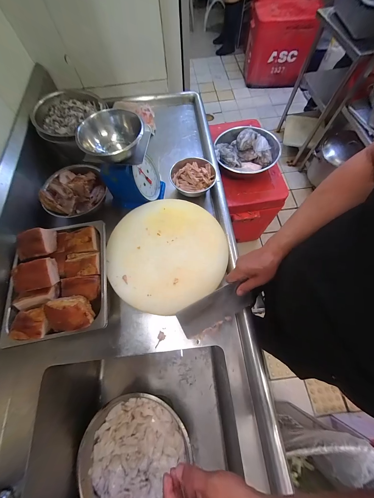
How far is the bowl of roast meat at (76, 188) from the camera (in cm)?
65.9
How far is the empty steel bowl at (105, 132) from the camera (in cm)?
48.8
